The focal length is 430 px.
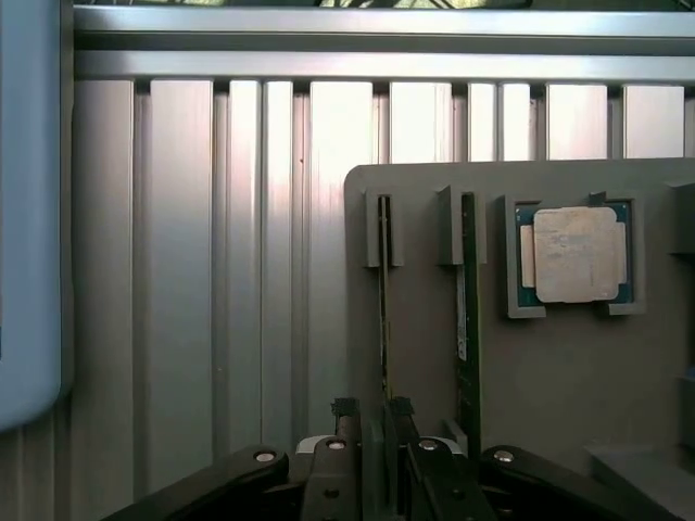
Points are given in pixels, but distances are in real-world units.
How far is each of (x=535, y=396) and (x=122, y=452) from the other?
0.21 m

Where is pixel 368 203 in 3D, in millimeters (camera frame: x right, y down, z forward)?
(10, -27, 187)

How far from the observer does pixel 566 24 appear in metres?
0.21

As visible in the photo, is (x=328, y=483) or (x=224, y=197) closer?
(x=328, y=483)

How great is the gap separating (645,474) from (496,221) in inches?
5.09

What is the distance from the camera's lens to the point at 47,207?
18.0 centimetres

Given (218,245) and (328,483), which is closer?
(328,483)

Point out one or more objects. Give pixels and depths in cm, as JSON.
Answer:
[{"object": "grey holder", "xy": [543, 381], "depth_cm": 20.7}, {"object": "processor chip", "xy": [576, 255], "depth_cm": 19.3}, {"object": "ram", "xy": [383, 294], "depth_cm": 18.8}]

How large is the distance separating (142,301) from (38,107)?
0.10 m

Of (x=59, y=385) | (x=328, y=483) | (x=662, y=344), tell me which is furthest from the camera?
(x=662, y=344)

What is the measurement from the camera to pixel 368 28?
0.700 feet

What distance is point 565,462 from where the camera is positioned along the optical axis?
0.680 feet

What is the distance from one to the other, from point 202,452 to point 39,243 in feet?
0.40

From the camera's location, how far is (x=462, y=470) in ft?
0.30

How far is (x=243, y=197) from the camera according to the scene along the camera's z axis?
21.3 centimetres

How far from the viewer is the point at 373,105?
0.22 meters

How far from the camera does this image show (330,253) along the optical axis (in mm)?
212

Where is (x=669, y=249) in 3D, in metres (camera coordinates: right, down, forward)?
(0.159, -0.008, 0.208)
